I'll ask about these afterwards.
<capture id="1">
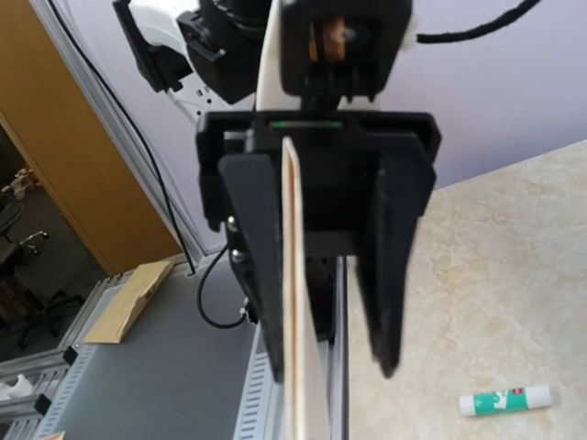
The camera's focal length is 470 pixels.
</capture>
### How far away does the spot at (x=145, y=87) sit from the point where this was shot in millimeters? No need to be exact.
746 mm

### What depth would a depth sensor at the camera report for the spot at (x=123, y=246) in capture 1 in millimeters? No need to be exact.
1642 mm

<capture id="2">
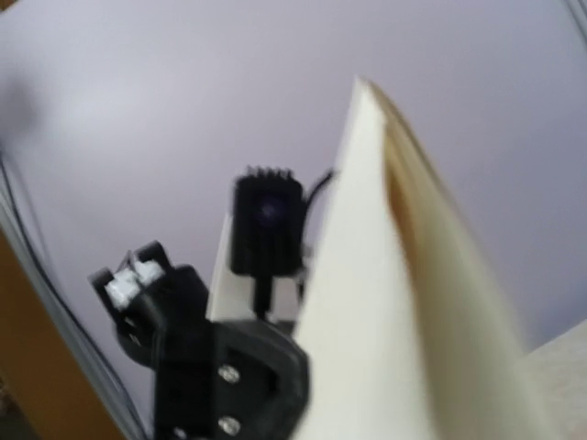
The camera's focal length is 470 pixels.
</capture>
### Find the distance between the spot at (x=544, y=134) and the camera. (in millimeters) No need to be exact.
713 mm

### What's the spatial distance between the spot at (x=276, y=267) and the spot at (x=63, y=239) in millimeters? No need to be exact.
660 mm

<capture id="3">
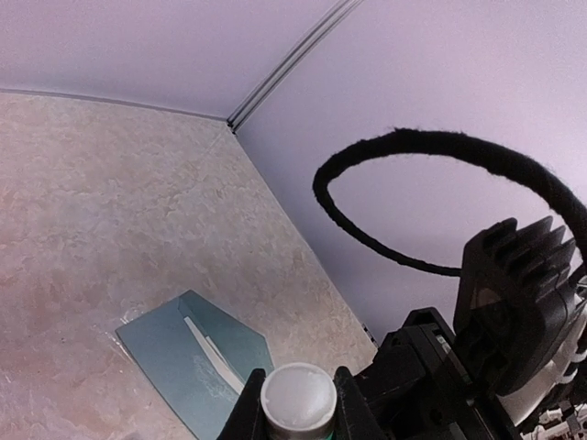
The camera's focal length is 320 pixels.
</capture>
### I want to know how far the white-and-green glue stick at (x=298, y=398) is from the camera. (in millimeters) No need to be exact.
68 mm

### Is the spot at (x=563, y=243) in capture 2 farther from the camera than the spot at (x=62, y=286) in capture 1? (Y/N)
N

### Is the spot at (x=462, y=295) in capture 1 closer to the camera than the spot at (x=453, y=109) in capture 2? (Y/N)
Y

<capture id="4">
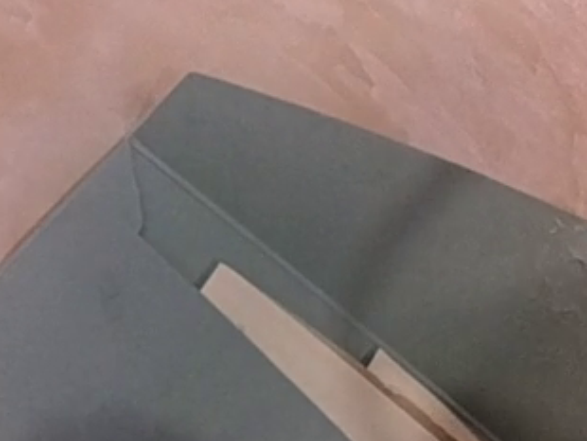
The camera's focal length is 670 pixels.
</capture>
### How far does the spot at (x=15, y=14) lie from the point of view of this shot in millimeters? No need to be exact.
131 mm

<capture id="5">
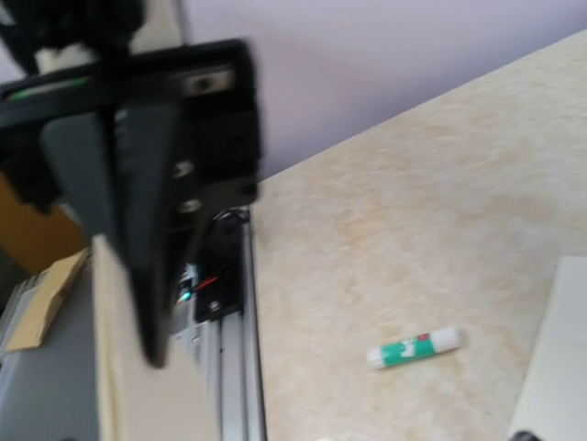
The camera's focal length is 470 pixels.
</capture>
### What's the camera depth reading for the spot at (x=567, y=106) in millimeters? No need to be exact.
552 mm

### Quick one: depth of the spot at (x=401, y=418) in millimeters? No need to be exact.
371 mm

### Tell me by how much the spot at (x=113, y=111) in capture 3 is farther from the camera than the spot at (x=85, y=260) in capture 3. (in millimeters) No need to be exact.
188 mm

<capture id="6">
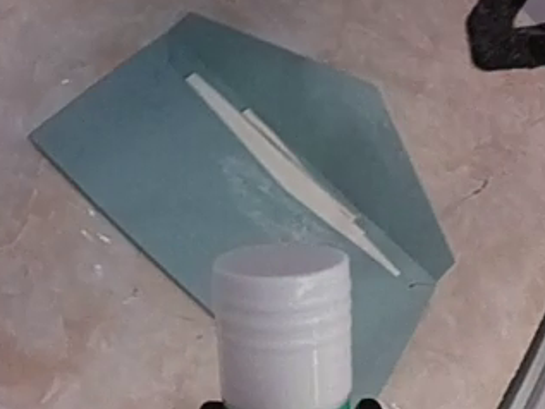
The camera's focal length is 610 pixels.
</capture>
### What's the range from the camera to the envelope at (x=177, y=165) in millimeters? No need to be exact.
307 mm

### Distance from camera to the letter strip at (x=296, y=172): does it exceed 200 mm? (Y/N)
Y

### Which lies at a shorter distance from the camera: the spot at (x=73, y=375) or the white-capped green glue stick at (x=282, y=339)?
the white-capped green glue stick at (x=282, y=339)

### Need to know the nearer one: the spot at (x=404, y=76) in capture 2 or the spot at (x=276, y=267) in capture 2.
the spot at (x=276, y=267) in capture 2

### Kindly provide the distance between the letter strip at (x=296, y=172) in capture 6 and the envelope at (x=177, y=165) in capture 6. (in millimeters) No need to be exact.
69 mm

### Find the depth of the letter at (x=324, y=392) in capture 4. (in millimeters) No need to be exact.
121 mm

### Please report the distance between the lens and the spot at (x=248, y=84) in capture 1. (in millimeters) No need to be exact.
296 mm

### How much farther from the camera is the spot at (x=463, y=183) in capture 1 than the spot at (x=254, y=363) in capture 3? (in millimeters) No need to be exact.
310 mm

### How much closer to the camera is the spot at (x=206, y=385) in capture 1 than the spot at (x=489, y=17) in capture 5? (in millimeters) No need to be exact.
92 mm

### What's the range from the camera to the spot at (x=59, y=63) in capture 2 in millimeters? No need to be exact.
723 mm

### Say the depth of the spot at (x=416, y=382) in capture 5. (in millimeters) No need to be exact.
389 mm

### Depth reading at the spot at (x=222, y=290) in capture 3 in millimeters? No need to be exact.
469 mm

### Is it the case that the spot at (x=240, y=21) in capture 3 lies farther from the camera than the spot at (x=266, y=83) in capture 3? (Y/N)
N

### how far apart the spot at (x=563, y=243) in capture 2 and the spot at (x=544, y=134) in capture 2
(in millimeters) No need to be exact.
189 mm

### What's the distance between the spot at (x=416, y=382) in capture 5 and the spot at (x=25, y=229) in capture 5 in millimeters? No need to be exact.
1499 mm

